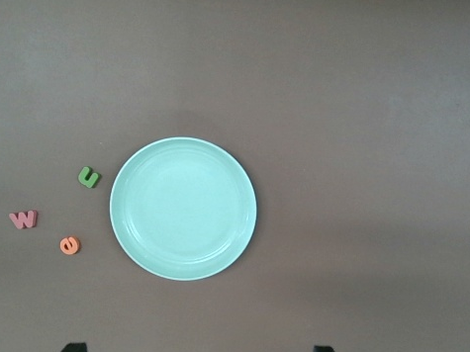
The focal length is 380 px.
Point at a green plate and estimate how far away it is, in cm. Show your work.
Position in the image: (184, 209)
Edges: (110, 209), (256, 209)
Apparent span = 256 - 110 = 146 px
Real span ~ 19.9 cm
Distance from the camera = focal length * real span / apparent span = 380 * 19.9 / 146 = 51.8 cm
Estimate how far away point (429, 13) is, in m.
0.49
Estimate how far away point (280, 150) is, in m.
0.53
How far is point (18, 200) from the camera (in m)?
0.55
